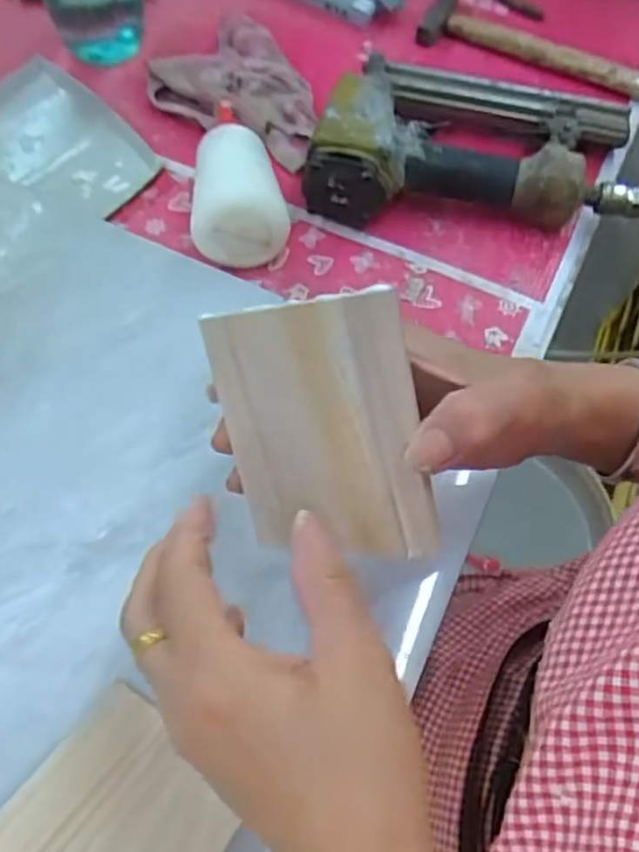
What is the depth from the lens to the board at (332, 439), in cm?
28.4
